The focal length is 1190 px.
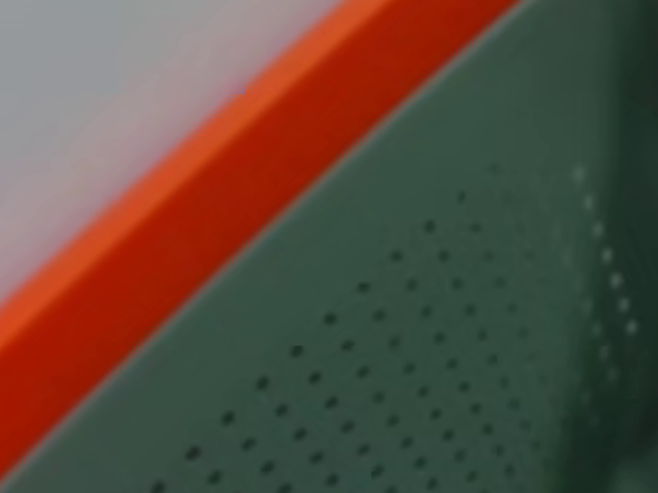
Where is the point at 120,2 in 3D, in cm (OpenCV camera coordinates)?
(-3.7, -4.3, 21.7)

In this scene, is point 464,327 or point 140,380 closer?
point 140,380

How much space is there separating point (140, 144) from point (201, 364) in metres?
0.04

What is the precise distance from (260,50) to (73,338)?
6.7 centimetres

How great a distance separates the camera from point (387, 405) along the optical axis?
0.28 metres

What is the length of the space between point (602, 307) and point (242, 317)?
11.5 cm

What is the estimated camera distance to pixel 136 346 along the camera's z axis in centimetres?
22.4

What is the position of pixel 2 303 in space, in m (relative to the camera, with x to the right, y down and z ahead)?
(-0.059, 0.010, 0.219)

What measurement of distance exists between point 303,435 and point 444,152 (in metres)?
0.07

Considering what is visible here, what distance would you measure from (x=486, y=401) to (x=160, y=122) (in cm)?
11.7

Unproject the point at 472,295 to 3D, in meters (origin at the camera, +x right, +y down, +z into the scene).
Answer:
(0.033, 0.011, 0.277)

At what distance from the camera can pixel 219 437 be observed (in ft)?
0.80

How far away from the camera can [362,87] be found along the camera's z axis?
0.24 meters

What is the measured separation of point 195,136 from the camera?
0.742 ft

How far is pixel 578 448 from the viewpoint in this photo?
334 mm

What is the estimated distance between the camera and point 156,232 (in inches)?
8.64

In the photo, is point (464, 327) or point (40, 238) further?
point (464, 327)

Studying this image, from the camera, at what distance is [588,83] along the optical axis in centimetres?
26.7

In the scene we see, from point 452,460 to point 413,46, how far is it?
4.43 inches

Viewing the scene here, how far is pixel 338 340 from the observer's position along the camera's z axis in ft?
0.84

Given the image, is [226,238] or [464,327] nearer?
[226,238]
